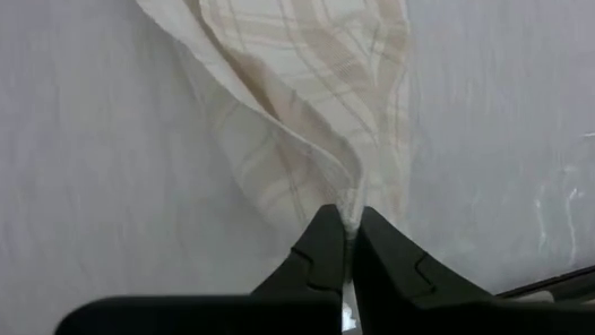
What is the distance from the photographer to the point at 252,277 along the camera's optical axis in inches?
11.54

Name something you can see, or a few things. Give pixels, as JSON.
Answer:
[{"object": "towel", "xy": [346, 202]}, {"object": "cloth", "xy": [294, 53]}]

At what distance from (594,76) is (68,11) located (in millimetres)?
478

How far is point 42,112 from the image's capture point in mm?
282

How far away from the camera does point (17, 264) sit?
27.4cm

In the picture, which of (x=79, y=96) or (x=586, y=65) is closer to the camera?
(x=79, y=96)

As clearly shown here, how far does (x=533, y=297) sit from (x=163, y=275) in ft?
1.019

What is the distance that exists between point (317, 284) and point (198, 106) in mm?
257

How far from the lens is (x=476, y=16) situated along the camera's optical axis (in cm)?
33.2

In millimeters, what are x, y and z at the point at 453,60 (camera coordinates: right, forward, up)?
(143, 326, 98)

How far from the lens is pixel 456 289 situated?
0.059m

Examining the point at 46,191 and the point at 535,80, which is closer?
the point at 46,191

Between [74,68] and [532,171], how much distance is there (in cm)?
40.1

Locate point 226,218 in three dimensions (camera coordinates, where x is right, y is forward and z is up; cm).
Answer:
(-5.5, 29.4, -4.0)

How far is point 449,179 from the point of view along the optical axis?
1.046ft

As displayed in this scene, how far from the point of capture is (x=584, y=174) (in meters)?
0.336

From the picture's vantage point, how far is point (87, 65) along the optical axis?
0.288 m
